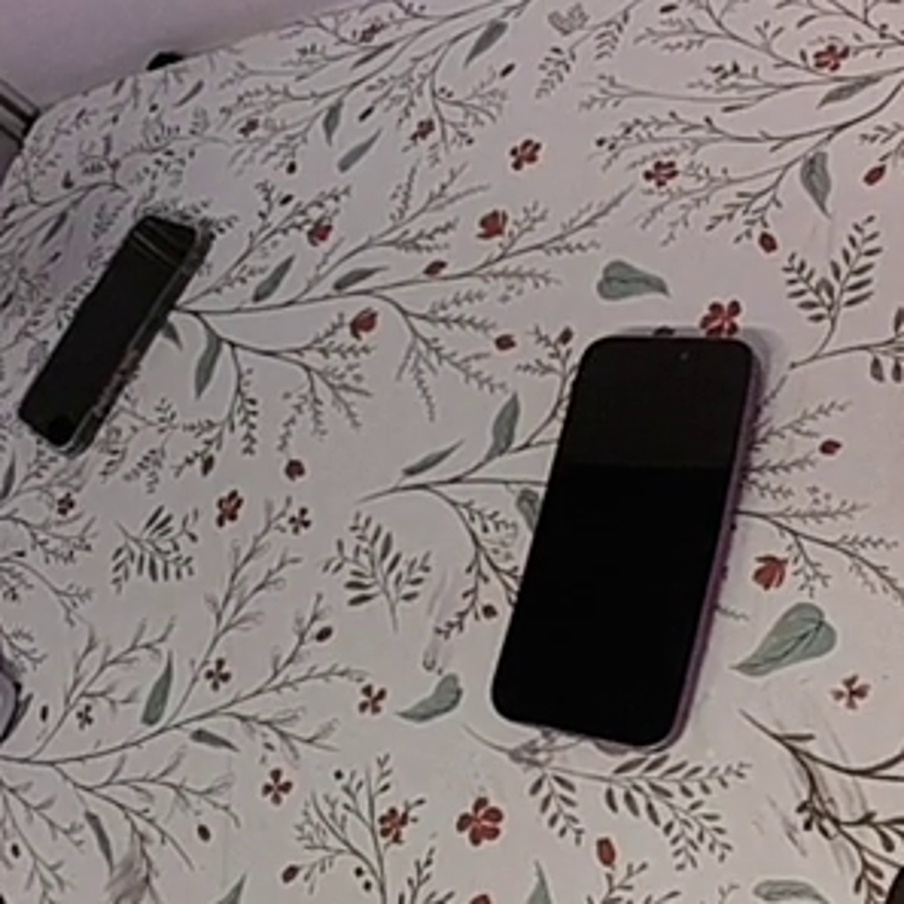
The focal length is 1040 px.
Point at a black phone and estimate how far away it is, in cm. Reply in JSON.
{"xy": [625, 558], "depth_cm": 34.5}
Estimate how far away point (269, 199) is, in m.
0.558
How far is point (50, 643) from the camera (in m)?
0.500
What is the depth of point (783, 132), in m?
0.393
